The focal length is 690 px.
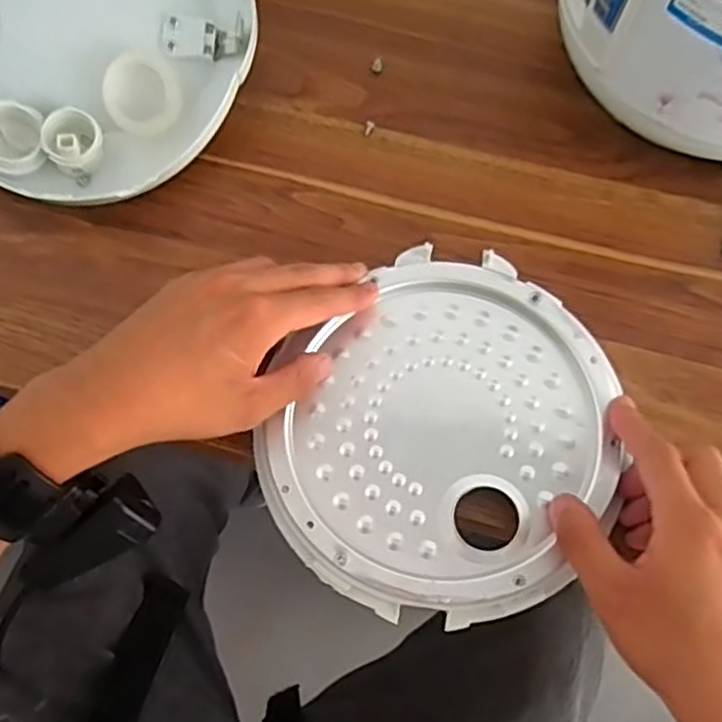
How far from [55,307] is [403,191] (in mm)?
220

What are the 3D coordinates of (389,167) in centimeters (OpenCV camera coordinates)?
(1.5, -11.5, 44.9)

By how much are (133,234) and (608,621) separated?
33.7cm

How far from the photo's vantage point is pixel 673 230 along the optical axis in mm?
439

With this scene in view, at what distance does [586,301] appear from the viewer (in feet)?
1.375

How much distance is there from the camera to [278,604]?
1.002 meters

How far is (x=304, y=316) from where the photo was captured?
0.347 meters

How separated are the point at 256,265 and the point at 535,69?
0.803 ft

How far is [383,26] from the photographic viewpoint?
488 millimetres

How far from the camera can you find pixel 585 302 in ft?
1.375

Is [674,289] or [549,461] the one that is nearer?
[549,461]

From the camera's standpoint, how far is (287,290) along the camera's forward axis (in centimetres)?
34.7

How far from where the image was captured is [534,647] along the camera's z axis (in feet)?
1.683

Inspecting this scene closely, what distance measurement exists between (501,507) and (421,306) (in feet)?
0.391

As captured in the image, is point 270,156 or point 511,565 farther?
point 270,156

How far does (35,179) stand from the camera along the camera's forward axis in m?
0.425

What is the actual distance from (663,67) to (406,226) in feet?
0.496

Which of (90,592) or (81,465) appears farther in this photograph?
(90,592)

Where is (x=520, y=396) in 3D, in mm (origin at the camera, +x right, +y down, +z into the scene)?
(84, 22, 384)

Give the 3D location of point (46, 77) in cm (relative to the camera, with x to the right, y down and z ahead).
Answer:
(-19.5, -17.0, 43.4)

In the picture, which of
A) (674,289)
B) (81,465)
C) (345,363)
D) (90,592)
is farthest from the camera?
(90,592)

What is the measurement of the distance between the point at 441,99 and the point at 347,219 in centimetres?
10.7

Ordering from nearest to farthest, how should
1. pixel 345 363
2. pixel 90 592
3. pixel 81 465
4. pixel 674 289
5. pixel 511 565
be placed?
pixel 81 465
pixel 511 565
pixel 345 363
pixel 674 289
pixel 90 592
